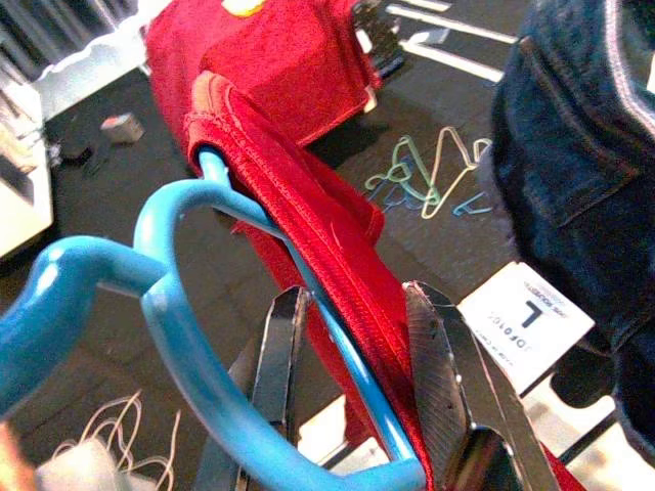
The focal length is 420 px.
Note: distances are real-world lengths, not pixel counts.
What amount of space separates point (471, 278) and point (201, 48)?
951 millimetres

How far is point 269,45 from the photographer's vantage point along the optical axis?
1.128 meters

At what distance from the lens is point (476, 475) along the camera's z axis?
2.50 inches

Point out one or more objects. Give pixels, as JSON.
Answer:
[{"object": "blue hanger", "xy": [184, 338]}]

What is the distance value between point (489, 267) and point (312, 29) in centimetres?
78.6

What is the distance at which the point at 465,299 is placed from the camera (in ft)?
3.228

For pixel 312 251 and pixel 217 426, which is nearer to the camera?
pixel 217 426

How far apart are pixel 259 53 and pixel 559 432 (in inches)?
44.26

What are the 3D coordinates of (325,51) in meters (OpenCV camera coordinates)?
(-0.017, -0.529, 1.143)

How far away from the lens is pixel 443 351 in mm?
78

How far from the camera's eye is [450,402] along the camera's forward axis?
0.071m

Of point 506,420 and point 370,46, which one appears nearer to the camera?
point 506,420

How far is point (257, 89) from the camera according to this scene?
1.101 meters

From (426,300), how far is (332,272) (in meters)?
0.024

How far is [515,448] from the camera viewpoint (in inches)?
2.41

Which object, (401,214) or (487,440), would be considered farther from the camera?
(401,214)

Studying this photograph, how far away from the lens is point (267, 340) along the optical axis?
0.080m

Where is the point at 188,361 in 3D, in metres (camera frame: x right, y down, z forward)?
(-0.021, 0.017, 0.062)
